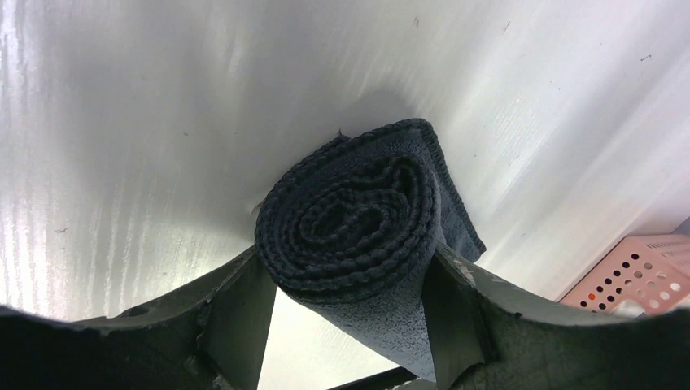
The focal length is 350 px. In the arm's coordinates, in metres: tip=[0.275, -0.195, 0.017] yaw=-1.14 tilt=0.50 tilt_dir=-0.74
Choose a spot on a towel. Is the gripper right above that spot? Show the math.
Towel: at (363, 207)
Spot straight below the gripper: (346, 239)
Gap right in the picture ~ 0.000 m
Gap up in the picture ~ 0.029 m
Picture right, in the arm's axes = (cos(yaw), sin(yaw)) = (cos(-1.14), sin(-1.14)) = (0.418, -0.909)
Picture up, in the arm's axes = (-sin(yaw), cos(yaw)) = (0.909, 0.418)
Move = gap right * picture right + gap up * picture up = 0.000 * (0.418, -0.909) + 0.029 * (0.909, 0.418) = (0.026, 0.012) m
New position = tip + move = (0.275, -0.195) + (0.026, 0.012) = (0.301, -0.183) m
Length of the move = sqrt(0.026**2 + 0.012**2) = 0.029 m
Lined up (within 0.02 m)? 0.029 >= 0.02, so no
